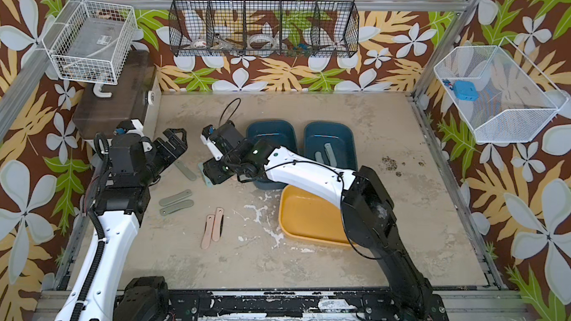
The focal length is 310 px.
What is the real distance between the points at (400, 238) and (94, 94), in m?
0.901
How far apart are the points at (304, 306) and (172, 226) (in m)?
0.420
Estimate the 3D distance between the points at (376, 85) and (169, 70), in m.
0.829
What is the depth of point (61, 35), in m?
0.808
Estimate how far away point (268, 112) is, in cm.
116.6
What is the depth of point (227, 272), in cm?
81.6
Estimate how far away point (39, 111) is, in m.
0.771
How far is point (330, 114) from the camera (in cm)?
116.8
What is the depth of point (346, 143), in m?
1.048
